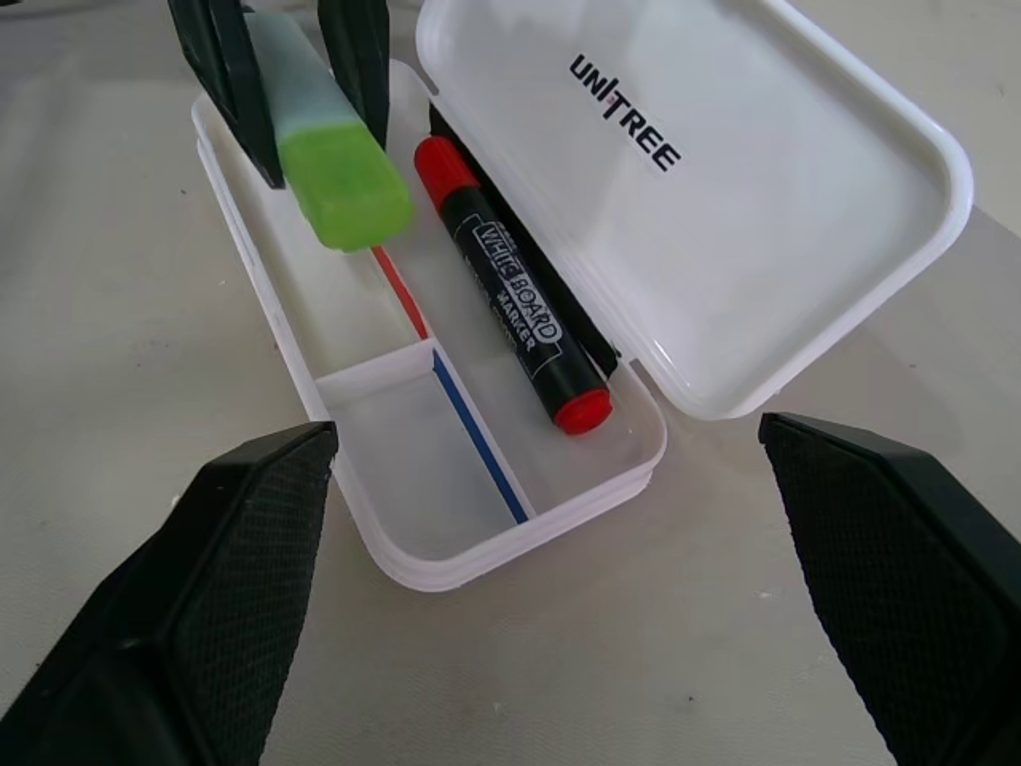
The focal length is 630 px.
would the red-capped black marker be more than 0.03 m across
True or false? False
